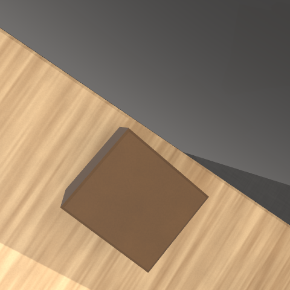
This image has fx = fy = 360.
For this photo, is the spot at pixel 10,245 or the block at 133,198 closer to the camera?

block at 133,198

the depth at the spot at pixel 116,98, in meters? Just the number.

0.668

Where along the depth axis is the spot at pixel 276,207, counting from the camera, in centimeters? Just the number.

92.2

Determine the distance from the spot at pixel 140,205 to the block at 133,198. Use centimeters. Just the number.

0.5

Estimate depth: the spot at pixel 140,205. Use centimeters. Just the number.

19.1

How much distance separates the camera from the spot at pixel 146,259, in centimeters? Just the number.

19.4

